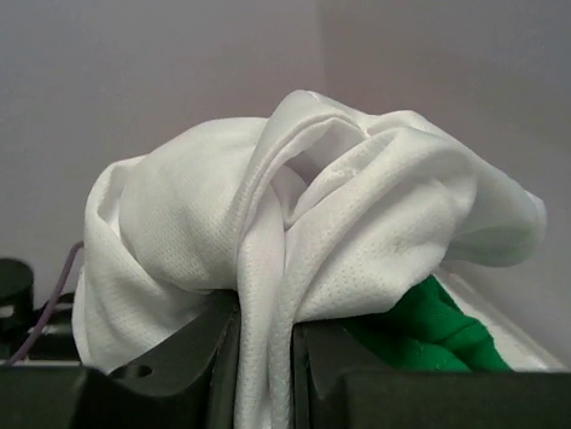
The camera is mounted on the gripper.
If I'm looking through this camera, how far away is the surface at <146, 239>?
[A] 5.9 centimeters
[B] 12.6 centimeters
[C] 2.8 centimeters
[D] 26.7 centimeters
[B] 12.6 centimeters

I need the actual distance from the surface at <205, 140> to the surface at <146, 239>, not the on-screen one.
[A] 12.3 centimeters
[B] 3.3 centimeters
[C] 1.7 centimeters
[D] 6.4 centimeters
[B] 3.3 centimeters

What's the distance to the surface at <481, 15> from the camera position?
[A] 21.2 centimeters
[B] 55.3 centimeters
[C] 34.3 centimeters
[B] 55.3 centimeters

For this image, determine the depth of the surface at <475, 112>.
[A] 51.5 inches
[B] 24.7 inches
[B] 24.7 inches

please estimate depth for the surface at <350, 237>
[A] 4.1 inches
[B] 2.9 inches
[A] 4.1 inches

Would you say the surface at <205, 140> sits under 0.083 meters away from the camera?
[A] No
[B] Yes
[A] No

